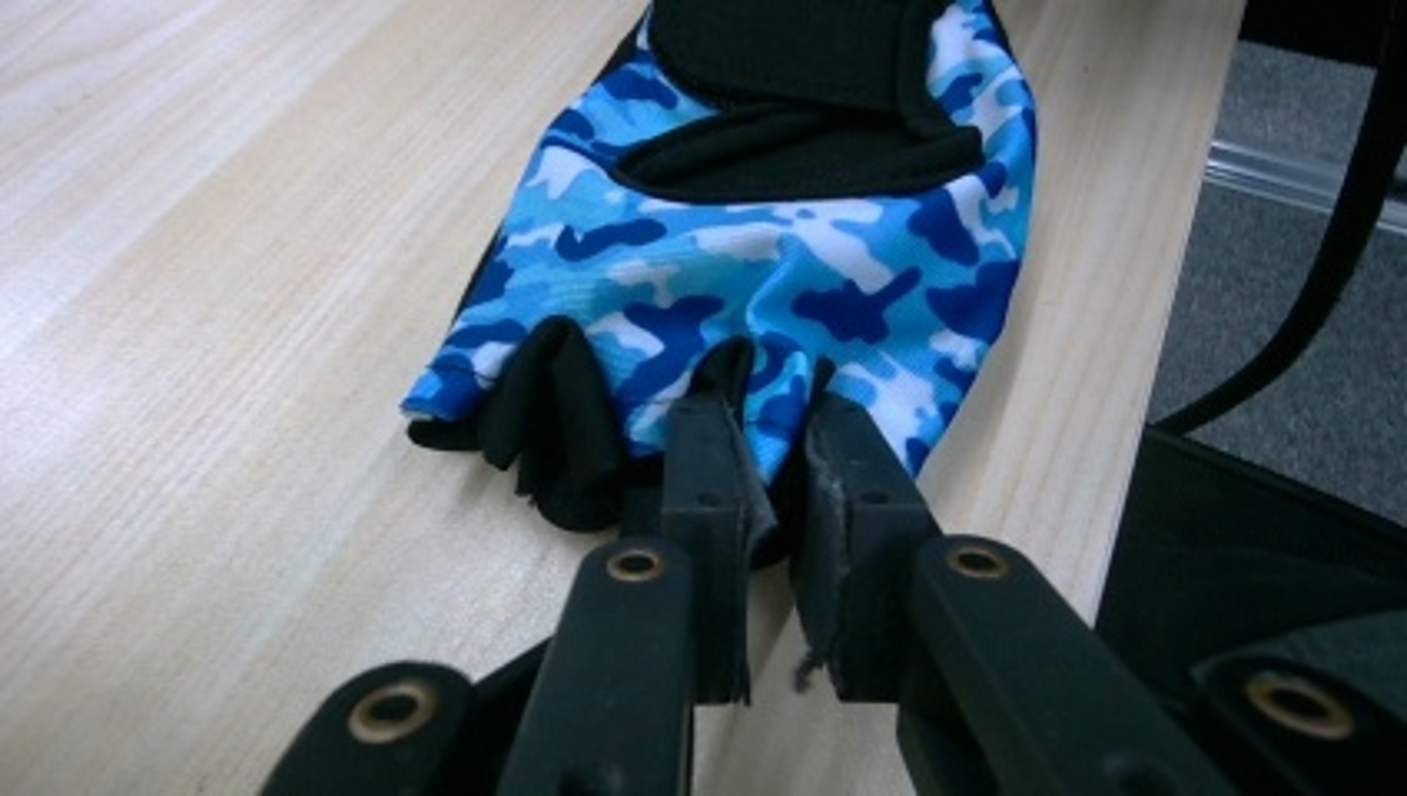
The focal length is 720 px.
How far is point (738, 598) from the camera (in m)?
0.071
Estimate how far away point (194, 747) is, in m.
0.100
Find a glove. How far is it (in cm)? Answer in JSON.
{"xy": [758, 243], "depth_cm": 8.8}
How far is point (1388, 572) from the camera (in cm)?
25.1
